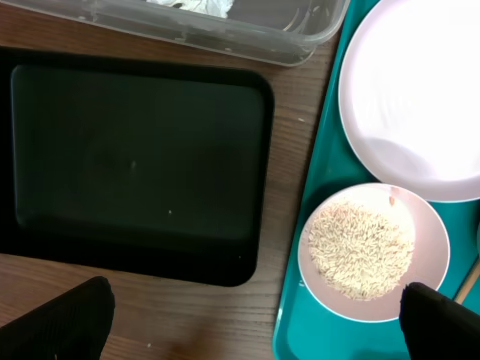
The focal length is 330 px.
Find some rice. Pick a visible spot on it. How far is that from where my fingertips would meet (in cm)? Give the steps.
Where the fingertips would meet: pixel (254, 296), depth: about 9.5 cm
Rice: pixel (362, 235), depth: about 29.5 cm
Ahead = object depth - fingertip depth = 29.5 - 9.5 = 20.0 cm
Right of the fingertips: about 9.6 cm
Down from the fingertips: about 1.6 cm
Distance = sqrt(ahead^2 + right^2 + down^2) = sqrt(20.0^2 + 9.6^2 + 1.6^2) = 22.2 cm
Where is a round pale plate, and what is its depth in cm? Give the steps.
Pixel: (378, 310)
Opposite edges: (312, 293), (432, 208)
Apparent span = sqrt((432 - 312)^2 + (293 - 208)^2) = 147 px
Physical span: about 12.1 cm
Depth = focal length * physical span / apparent span = 330 * 12.1 / 147 = 27.2 cm
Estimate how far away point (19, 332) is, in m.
0.061
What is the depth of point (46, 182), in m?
0.328
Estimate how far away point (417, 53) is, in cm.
27.2
